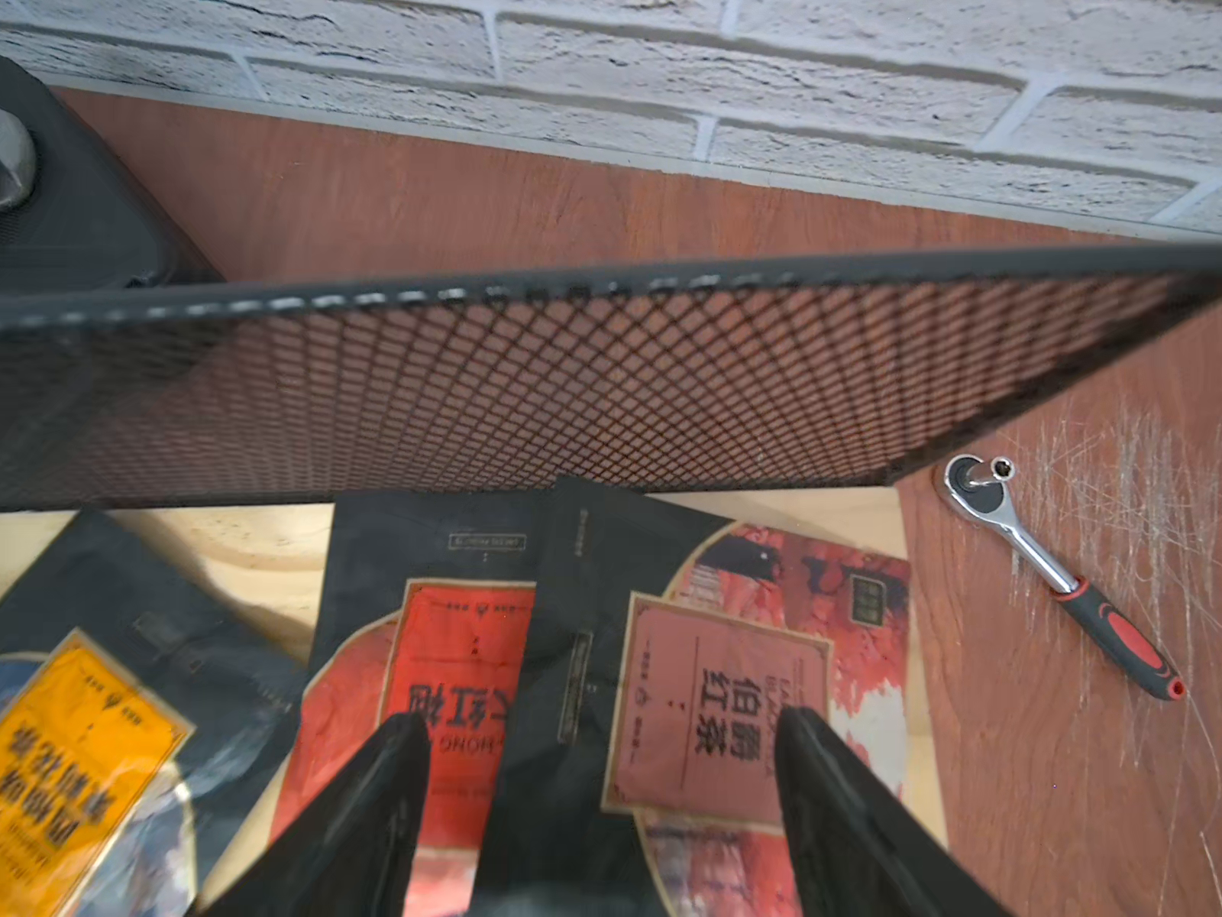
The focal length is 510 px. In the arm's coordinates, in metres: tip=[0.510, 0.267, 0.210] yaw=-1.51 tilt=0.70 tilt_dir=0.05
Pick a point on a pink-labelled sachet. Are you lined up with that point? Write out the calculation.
Pink-labelled sachet: at (722, 690)
Going straight down, the gripper lands at: (610, 722)
Error right in the image ~ 0.025 m
Error up in the image ~ 0.005 m
Image right, in the arm's axes = (cos(yaw), sin(yaw)) = (cos(-1.51), sin(-1.51)) = (0.061, -0.998)
Image up, in the arm's axes = (-sin(yaw), cos(yaw)) = (0.998, 0.061)
Move = error right * image right + error up * image up = 0.025 * (0.061, -0.998) + 0.005 * (0.998, 0.061) = (0.007, -0.025) m
Goal = tip + move = (0.510, 0.267) + (0.007, -0.025) = (0.517, 0.242) m
Length of the move = sqrt(0.007**2 + (-0.025)**2) = 0.026 m
Lined up (within 0.02 m)? 0.026 >= 0.02, so no
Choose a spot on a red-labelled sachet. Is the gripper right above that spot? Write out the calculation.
Red-labelled sachet: at (451, 652)
Going straight down, the gripper lands at: (610, 722)
Error right in the image ~ -0.037 m
Error up in the image ~ 0.012 m
Image right, in the arm's axes = (cos(yaw), sin(yaw)) = (cos(-1.51), sin(-1.51)) = (0.061, -0.998)
Image up, in the arm's axes = (-sin(yaw), cos(yaw)) = (0.998, 0.061)
Move = error right * image right + error up * image up = -0.037 * (0.061, -0.998) + 0.012 * (0.998, 0.061) = (0.010, 0.038) m
Goal = tip + move = (0.510, 0.267) + (0.010, 0.038) = (0.520, 0.305) m
Length of the move = sqrt(0.010**2 + 0.038**2) = 0.039 m
Lined up (within 0.02 m)? 0.039 >= 0.02, so no
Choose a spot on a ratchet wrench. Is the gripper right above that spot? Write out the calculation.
Ratchet wrench: at (1055, 571)
Going straight down, the gripper lands at: (610, 722)
Error right in the image ~ 0.244 m
Error up in the image ~ 0.035 m
Image right, in the arm's axes = (cos(yaw), sin(yaw)) = (cos(-1.51), sin(-1.51)) = (0.061, -0.998)
Image up, in the arm's axes = (-sin(yaw), cos(yaw)) = (0.998, 0.061)
Move = error right * image right + error up * image up = 0.244 * (0.061, -0.998) + 0.035 * (0.998, 0.061) = (0.050, -0.241) m
Goal = tip + move = (0.510, 0.267) + (0.050, -0.241) = (0.560, 0.026) m
Length of the move = sqrt(0.050**2 + (-0.241)**2) = 0.246 m
Lined up (within 0.02 m)? 0.246 >= 0.02, so no
